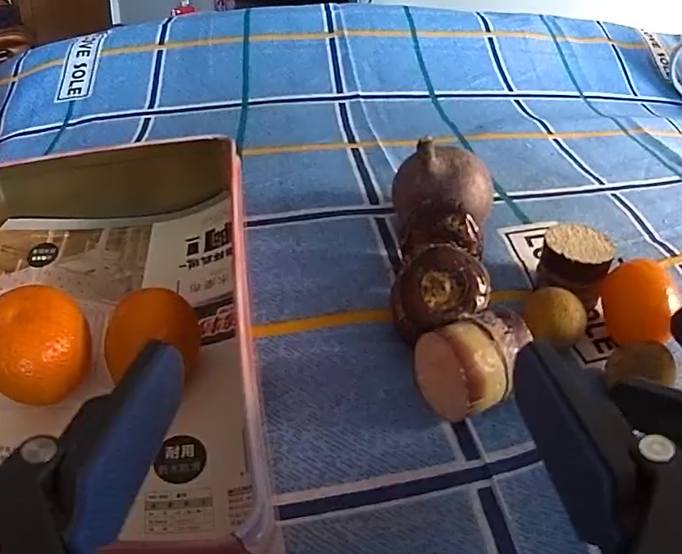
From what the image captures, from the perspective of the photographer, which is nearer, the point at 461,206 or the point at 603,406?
the point at 603,406

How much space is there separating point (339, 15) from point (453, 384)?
0.390 m

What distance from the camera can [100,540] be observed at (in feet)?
0.216

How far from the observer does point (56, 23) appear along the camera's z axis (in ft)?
11.009

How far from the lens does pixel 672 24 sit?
3.138 feet

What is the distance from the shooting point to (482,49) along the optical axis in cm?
43.0

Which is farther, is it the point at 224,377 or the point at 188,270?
the point at 188,270

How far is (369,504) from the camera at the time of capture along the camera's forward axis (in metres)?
0.146

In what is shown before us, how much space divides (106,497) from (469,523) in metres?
0.110

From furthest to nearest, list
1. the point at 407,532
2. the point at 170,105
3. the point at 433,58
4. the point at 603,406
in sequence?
the point at 433,58
the point at 170,105
the point at 407,532
the point at 603,406

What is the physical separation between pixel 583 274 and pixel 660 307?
0.037 m

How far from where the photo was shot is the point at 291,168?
12.05 inches

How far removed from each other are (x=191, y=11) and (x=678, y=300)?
8.337 ft

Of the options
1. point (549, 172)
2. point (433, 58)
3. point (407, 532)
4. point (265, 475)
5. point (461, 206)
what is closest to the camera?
point (265, 475)

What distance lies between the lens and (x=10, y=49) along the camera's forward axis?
2408 mm

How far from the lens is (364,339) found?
20.0 cm

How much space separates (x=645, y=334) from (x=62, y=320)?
0.725ft

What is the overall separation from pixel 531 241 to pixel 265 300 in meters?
0.139

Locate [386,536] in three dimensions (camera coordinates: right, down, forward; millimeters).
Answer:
(13, 80, 138)

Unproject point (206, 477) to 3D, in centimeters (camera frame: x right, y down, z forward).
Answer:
(-4.3, 6.6, 15.1)

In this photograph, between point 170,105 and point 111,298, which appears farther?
point 170,105

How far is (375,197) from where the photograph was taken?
0.923 feet

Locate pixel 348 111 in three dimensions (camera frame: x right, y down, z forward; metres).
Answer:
(0.006, -0.129, 0.377)
